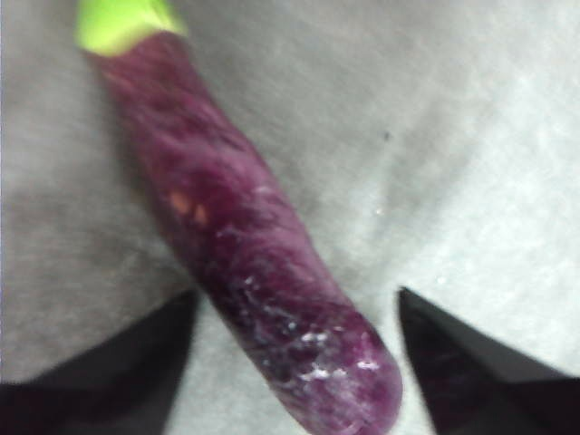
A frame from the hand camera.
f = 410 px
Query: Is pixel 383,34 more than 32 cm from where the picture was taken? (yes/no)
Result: no
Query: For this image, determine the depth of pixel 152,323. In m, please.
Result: 0.10
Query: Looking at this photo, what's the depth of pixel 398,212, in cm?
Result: 17
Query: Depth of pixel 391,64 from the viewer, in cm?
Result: 16
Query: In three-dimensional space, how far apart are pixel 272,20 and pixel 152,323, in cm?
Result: 10
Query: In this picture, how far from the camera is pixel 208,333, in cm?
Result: 14
